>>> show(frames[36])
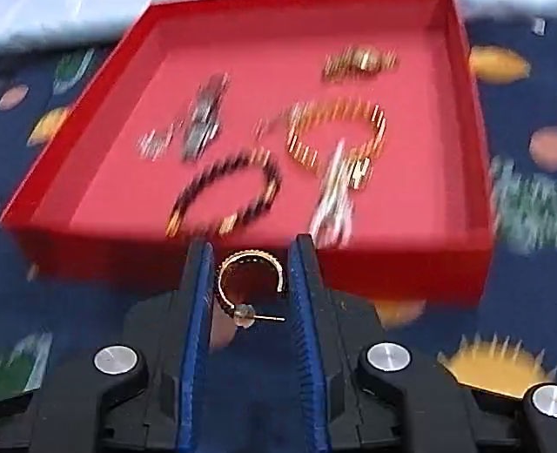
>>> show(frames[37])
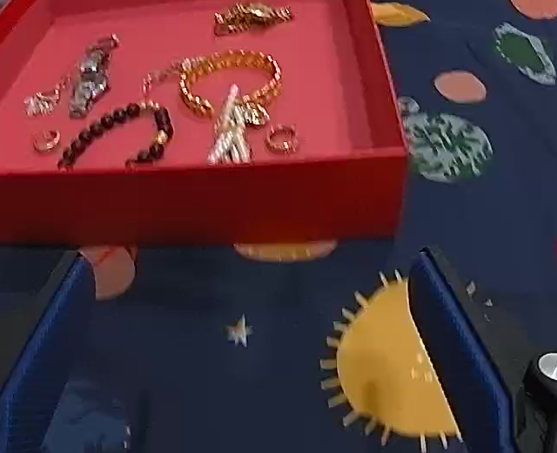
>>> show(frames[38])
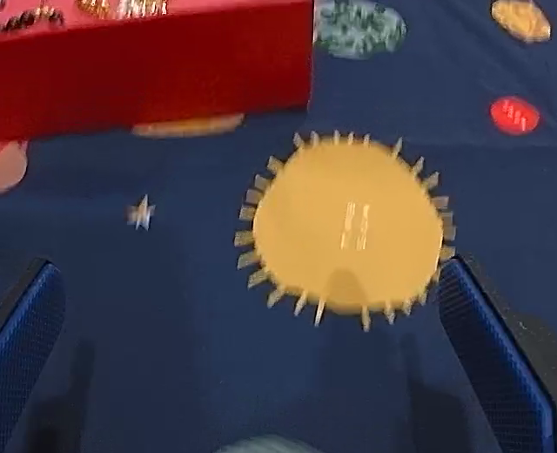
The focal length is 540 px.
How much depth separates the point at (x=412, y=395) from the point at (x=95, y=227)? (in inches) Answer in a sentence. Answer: Along the optical axis, the point at (x=95, y=227) is offset behind the point at (x=412, y=395) by 1.4 inches.
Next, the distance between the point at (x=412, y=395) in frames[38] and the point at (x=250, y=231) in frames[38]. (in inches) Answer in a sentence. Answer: Taking depth into account, the point at (x=412, y=395) in frames[38] and the point at (x=250, y=231) in frames[38] are 2.9 inches apart.
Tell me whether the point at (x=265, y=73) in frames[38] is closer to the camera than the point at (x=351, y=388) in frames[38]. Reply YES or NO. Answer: NO
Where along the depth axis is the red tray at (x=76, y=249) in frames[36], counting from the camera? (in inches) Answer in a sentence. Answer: The red tray at (x=76, y=249) in frames[36] is at a depth of 10.2 inches.
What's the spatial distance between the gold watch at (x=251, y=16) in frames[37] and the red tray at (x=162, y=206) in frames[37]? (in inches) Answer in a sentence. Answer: The real-world distance between the gold watch at (x=251, y=16) in frames[37] and the red tray at (x=162, y=206) in frames[37] is approximately 7.4 inches.
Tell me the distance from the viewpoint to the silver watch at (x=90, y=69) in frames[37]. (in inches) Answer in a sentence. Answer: The range from the camera to the silver watch at (x=90, y=69) in frames[37] is 12.1 inches.
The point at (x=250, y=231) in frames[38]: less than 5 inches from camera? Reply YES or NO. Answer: NO
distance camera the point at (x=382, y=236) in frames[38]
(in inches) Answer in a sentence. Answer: In camera coordinates, the point at (x=382, y=236) in frames[38] has a depth of 6.7 inches.
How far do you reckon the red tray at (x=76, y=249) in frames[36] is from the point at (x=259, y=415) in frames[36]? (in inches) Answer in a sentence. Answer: As the crow flies, the red tray at (x=76, y=249) in frames[36] to the point at (x=259, y=415) in frames[36] is 4.8 inches.
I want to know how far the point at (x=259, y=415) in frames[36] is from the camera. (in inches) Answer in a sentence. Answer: The range from the camera to the point at (x=259, y=415) in frames[36] is 8.9 inches.
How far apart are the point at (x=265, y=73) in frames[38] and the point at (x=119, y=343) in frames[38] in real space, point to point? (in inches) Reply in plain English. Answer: Straight-line distance, the point at (x=265, y=73) in frames[38] to the point at (x=119, y=343) in frames[38]: 4.2 inches.
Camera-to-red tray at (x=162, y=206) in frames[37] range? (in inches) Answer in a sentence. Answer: The camera is separated from the red tray at (x=162, y=206) in frames[37] by 8.3 inches.
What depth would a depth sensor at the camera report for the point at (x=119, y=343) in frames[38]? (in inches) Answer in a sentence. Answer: The estimated depth of the point at (x=119, y=343) in frames[38] from the camera is 6.0 inches.
